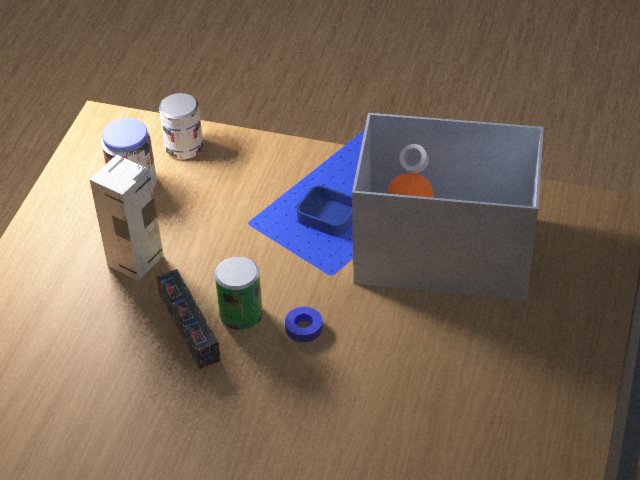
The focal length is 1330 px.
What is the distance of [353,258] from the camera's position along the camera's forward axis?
2.28m

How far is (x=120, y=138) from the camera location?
7.906 ft

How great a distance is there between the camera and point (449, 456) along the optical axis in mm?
2069

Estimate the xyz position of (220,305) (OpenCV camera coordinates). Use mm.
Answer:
(-167, 110, 2234)

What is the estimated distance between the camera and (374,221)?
220.8 centimetres

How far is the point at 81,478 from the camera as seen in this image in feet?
6.76

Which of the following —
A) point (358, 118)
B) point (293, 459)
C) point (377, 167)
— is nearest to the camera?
point (293, 459)

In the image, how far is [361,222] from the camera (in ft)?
7.26

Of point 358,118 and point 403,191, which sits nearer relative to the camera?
point 403,191

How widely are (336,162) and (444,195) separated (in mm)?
244

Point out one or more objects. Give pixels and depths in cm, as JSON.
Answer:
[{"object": "box", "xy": [127, 217], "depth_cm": 223.3}]

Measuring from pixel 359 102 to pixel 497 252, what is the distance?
5.171 ft

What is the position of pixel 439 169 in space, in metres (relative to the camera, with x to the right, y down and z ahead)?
(0.212, -0.125, 2.368)

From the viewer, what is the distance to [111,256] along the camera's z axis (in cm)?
234.3

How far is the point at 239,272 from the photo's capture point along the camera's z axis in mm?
2202

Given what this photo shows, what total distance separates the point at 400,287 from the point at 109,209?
0.52 m

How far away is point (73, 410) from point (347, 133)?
1659 millimetres

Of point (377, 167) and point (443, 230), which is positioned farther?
point (377, 167)
